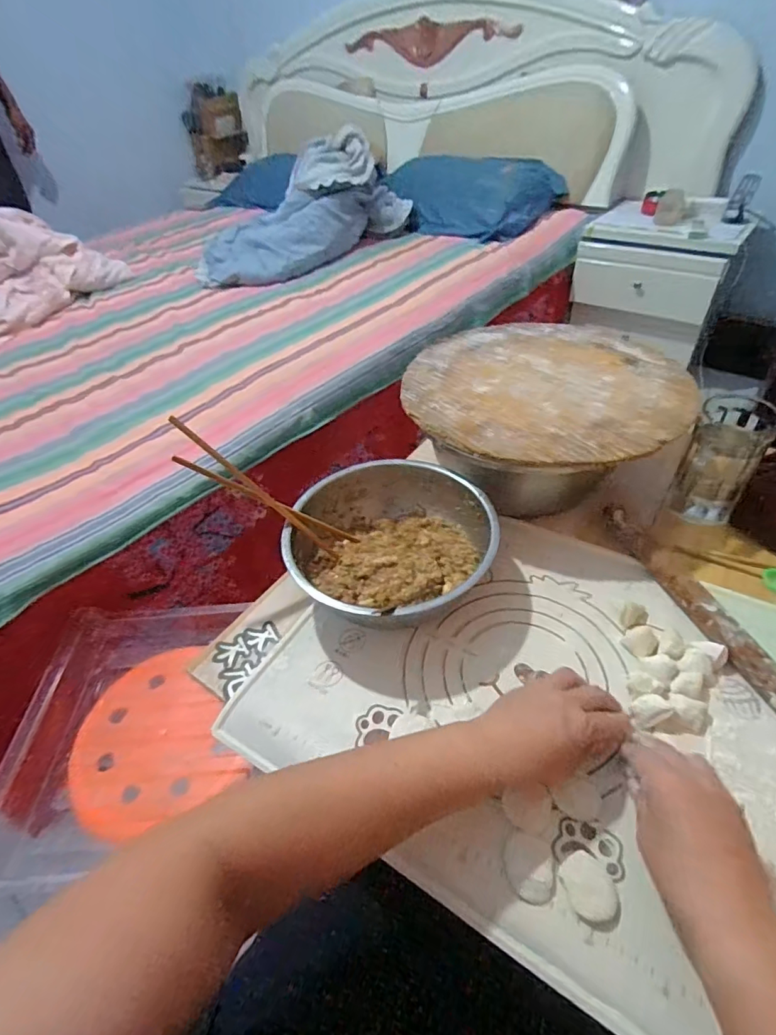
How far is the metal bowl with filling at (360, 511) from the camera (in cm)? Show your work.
Endpoints: (279, 542), (500, 540)
Real span ≈ 25.6 cm
Span in pixels = √((500 - 279)² + (542 - 540)²) = 221 px
Focal length ≈ 490 px
Depth = focal length · real span / span in pixels = 490 · 25.6 / 221 = 56.8 cm
